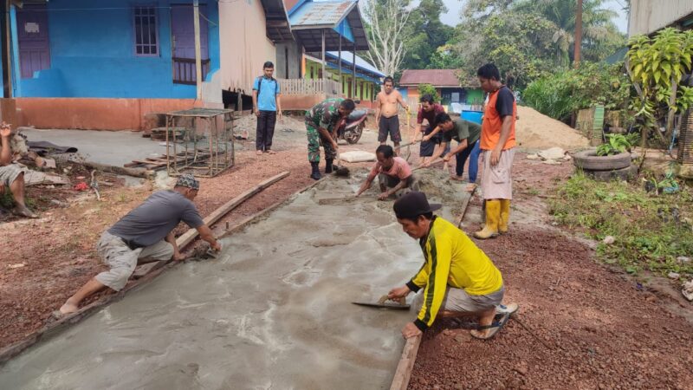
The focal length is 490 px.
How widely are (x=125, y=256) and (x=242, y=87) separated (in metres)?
12.1

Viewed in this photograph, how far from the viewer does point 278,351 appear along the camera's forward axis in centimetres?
281

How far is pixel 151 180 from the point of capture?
7.33 m

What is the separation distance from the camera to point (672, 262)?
165 inches

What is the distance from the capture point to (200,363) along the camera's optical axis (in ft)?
8.80

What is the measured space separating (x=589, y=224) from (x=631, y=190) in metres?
2.12

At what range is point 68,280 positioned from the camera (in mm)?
3955

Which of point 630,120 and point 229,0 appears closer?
point 630,120

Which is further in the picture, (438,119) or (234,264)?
(438,119)

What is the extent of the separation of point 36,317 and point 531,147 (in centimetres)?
1230

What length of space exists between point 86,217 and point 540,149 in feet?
36.0

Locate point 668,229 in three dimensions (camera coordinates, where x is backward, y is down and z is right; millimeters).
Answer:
(-4969, 347, 3262)

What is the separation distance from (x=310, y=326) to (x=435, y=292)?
2.90 feet

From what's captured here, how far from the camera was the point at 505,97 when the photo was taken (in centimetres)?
465

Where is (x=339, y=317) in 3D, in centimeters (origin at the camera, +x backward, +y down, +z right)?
(-324, 81, -5)

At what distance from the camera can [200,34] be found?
43.0 ft

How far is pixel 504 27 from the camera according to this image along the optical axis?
2850 centimetres

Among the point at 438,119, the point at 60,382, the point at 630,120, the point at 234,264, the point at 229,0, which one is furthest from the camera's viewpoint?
the point at 229,0

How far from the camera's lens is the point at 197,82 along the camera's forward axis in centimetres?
1205

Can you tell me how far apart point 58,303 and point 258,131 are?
6.86m

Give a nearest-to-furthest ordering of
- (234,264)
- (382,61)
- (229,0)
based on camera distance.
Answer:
1. (234,264)
2. (229,0)
3. (382,61)

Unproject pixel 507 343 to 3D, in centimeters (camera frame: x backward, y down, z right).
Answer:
(-300, 91, 98)

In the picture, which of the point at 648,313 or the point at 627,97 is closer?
the point at 648,313
